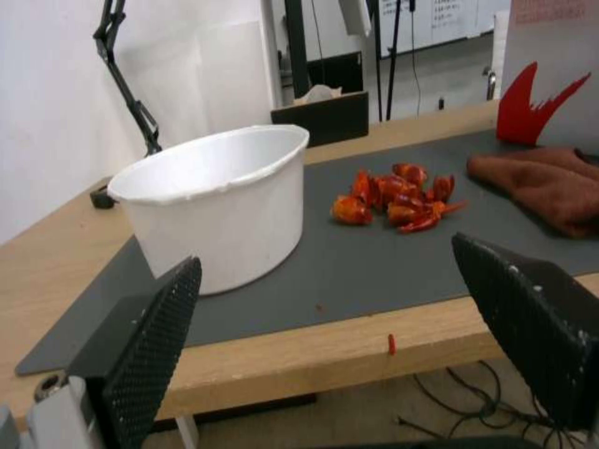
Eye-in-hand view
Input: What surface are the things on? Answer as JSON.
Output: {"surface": "wooden table with a dark grey mat"}
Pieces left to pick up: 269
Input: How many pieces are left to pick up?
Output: 269 pieces
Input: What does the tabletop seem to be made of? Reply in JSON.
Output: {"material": "wood"}
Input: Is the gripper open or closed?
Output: The gripper is open.
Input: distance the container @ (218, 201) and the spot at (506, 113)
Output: 50.3 cm.
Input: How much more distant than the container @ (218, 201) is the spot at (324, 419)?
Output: 79.9 cm.
